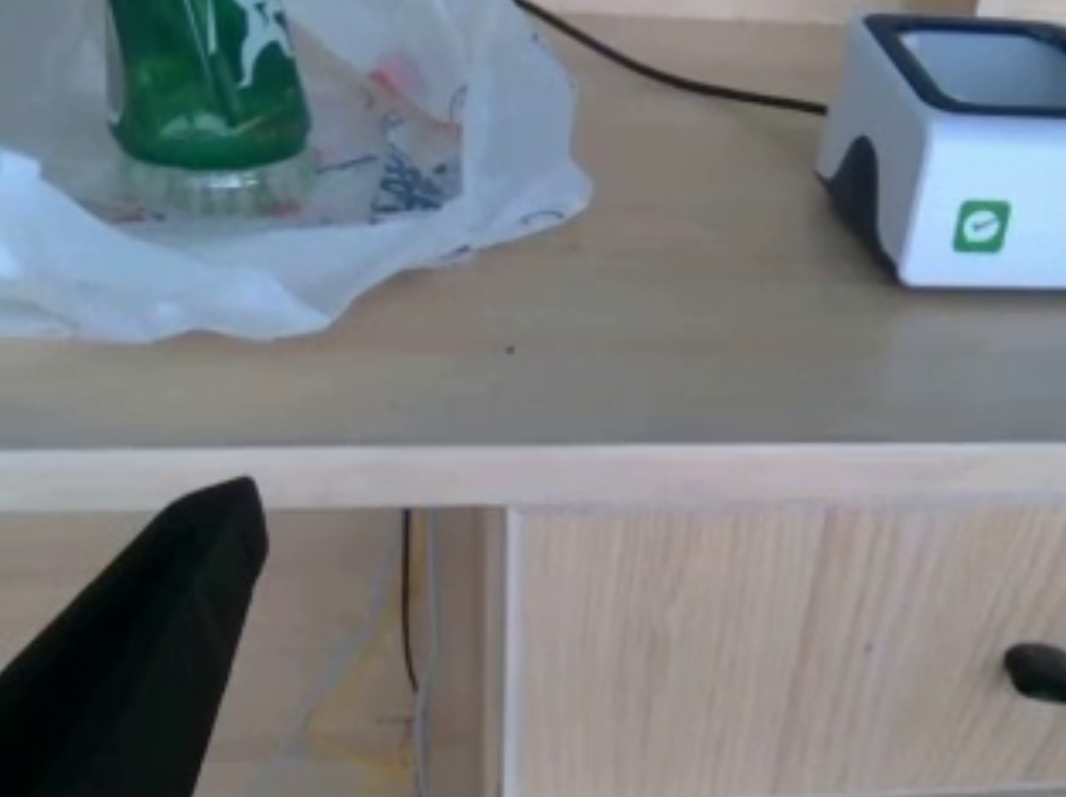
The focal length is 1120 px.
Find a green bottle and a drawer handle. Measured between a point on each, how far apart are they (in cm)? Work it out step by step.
Green bottle: at (209, 124), depth: about 37.9 cm
Drawer handle: at (1050, 679), depth: about 36.6 cm
Offset across the image: about 33.7 cm
Depth offset = 37.9 - 36.6 = 1.3 cm
Total distance = sqrt(offset across the image^2 + depth offset^2) = sqrt(33.7^2 + 1.3^2) = 33.7 cm
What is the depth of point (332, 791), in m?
0.99
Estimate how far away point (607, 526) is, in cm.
31.8
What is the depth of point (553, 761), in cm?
37.6
